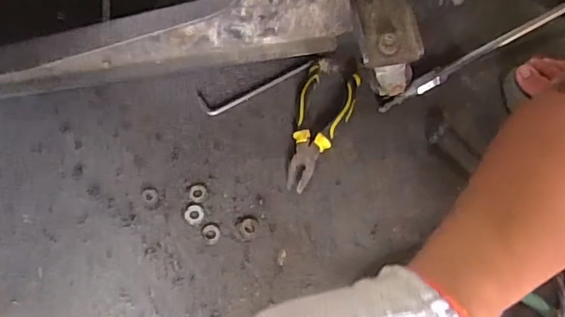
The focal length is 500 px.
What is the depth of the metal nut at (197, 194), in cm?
64.4
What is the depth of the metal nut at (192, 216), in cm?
62.9
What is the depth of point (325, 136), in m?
0.67
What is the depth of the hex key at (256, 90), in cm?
71.8
